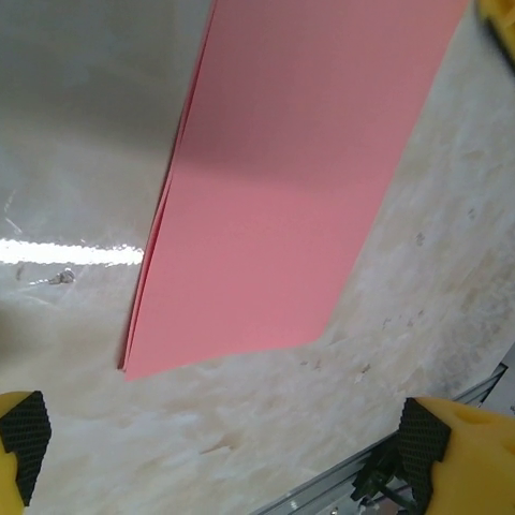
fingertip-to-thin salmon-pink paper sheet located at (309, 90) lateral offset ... right 24 mm
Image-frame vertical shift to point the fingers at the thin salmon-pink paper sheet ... up
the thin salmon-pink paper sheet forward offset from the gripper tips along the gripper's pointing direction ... 58 mm
